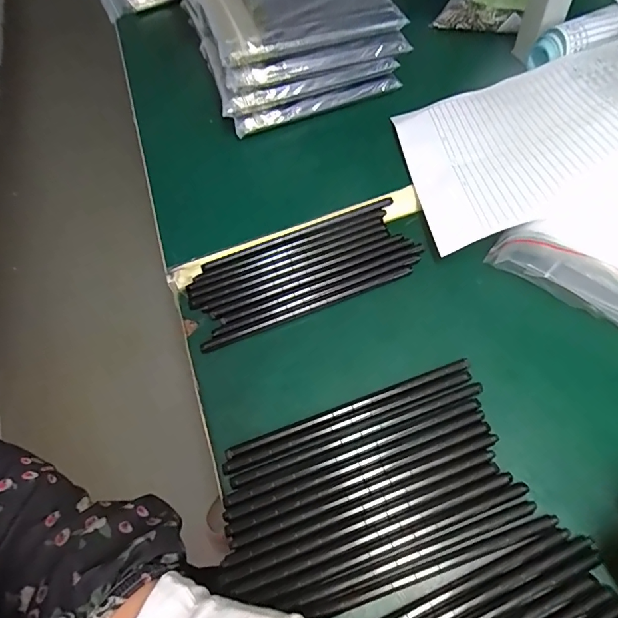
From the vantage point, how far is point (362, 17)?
0.44m

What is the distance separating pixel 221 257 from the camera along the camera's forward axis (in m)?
0.38

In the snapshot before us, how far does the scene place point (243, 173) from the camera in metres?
0.52

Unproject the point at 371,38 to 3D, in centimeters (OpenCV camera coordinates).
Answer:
(6.3, -27.2, 44.7)

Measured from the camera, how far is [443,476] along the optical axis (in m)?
0.27

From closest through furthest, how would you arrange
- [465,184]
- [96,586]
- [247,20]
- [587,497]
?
[96,586] < [587,497] < [465,184] < [247,20]

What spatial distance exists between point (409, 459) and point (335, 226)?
20.1cm

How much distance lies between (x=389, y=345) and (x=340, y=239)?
0.11 m

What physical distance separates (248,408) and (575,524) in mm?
207

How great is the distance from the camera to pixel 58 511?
25.2 cm

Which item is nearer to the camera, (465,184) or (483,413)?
(483,413)

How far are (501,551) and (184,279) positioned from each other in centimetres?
30.0

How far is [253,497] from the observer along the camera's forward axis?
0.895ft

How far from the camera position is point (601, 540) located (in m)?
0.24

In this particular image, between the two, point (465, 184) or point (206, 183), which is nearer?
point (465, 184)

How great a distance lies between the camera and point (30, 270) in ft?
5.01

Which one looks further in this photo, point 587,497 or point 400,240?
point 400,240

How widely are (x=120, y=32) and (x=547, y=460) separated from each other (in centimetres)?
81.3

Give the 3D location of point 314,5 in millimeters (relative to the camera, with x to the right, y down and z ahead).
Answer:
(6, -302, 441)

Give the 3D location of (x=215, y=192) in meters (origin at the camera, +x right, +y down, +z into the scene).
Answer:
(-0.110, -0.138, 0.524)

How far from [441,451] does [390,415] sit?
38 millimetres

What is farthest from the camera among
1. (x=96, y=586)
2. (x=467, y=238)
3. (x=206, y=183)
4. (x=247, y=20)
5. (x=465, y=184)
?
(x=206, y=183)

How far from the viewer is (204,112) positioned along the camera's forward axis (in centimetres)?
50.1
